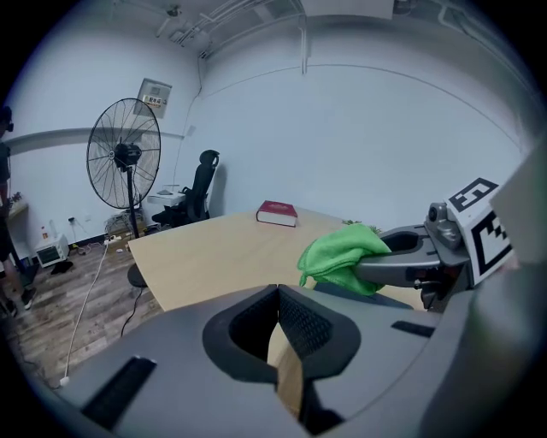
How far into the scene is the cloth at (338,256), counting from the camera (cm)?
Around 13.9 cm.
Pick the farther one: the point at (191,148) or the office chair at (201,185).
The point at (191,148).
What distance separates the point at (190,208) from the office chair at (201,185) (cm)?
Around 26.6 cm.
Looking at this photo, what's the depth of the point at (156,200) (cm)?
Around 90.2 cm.
distance camera the point at (260,171)
In cm, please.
Around 122.6 cm.
Find the depth of the point at (320,179). In cm, please.
Around 98.5 cm.
Say the depth of the point at (173,204). In cm, please.
Around 99.0 cm.
